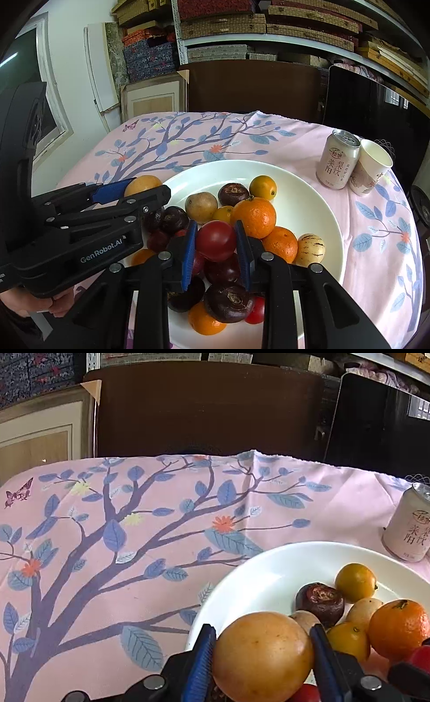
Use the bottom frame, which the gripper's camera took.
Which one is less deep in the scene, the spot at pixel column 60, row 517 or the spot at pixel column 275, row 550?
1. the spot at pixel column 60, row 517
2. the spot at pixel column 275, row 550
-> 2.
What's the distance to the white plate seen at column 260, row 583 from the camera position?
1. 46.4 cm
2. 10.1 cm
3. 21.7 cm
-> 3.
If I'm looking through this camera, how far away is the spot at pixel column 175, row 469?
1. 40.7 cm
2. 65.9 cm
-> 1.
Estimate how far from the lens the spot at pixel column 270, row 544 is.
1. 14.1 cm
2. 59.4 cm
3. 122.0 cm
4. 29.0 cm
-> 4.
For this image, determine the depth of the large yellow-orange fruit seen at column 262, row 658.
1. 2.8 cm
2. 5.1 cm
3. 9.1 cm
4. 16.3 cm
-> 3.
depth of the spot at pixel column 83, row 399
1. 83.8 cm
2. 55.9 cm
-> 1.
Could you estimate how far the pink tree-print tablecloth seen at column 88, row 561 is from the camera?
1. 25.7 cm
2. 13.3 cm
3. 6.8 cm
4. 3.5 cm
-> 1.
